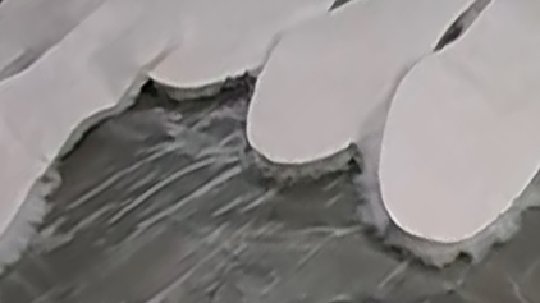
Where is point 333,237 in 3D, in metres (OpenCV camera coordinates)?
(0.035, 0.047, 0.519)

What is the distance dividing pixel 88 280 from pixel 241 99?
0.488 feet

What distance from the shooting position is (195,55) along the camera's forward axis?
61.2 cm

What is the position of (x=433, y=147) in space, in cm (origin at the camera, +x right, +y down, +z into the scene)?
(9.0, -0.2, 51.8)

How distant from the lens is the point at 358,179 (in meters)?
0.529

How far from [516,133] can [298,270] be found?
144 mm

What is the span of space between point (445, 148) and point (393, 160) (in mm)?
30

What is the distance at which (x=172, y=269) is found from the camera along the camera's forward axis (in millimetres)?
514

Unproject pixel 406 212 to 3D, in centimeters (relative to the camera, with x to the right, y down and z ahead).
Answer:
(7.1, 3.2, 49.1)

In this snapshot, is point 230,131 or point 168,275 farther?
point 230,131

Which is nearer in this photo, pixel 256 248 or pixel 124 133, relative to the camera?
pixel 256 248

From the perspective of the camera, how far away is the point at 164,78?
0.601 m

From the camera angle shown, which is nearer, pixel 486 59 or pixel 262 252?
pixel 262 252

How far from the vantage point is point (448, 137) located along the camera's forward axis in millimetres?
522

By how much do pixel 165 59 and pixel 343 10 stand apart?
12.8 centimetres

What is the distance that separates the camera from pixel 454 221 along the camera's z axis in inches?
19.26

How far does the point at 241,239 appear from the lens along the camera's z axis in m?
0.525

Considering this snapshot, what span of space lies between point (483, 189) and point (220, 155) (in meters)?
0.156

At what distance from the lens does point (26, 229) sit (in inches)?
20.82

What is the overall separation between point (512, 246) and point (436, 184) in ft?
0.171

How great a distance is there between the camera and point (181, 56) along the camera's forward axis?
609mm
